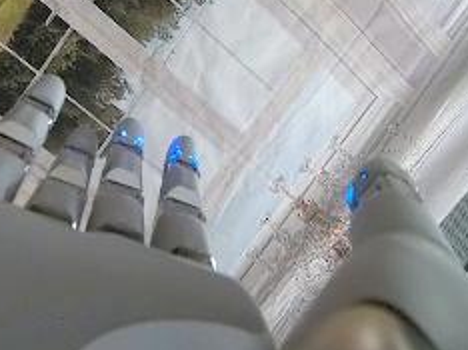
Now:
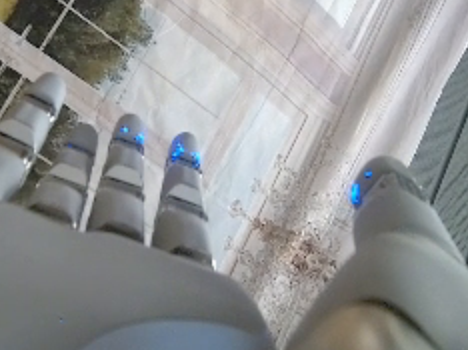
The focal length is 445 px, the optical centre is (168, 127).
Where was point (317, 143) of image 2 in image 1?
[382, 128]
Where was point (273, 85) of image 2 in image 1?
[340, 59]
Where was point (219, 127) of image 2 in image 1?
[271, 99]
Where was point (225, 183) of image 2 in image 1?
[269, 157]
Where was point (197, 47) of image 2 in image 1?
[257, 9]
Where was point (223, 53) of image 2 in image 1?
[287, 18]
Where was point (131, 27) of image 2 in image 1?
out of view
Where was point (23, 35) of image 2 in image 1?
out of view
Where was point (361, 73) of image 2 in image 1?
[452, 54]
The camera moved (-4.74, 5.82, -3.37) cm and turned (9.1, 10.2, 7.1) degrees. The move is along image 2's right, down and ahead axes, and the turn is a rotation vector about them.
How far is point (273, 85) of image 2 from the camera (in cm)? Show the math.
Same point in image 1: (340, 59)
Lens distortion: small, but non-square pixels can throw off triangulation
Depth ≈ 76.2 cm
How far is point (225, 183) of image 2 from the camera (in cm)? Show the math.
Same point in image 1: (269, 157)
Lens distortion: small, but non-square pixels can throw off triangulation
Depth ≈ 73.3 cm
